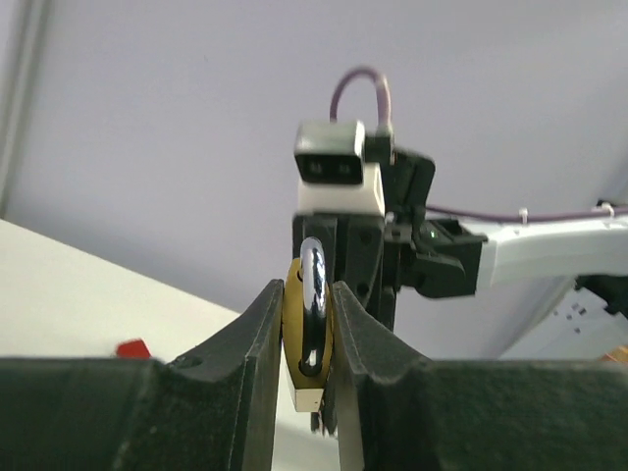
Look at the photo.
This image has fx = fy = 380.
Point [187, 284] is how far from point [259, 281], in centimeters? 13.9 cm
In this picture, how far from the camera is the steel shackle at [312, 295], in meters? 0.114 m
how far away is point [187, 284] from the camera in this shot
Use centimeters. 74.1 cm
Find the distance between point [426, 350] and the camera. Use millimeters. 820 mm
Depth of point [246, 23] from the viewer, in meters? 0.590 m
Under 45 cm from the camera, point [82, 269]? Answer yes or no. no
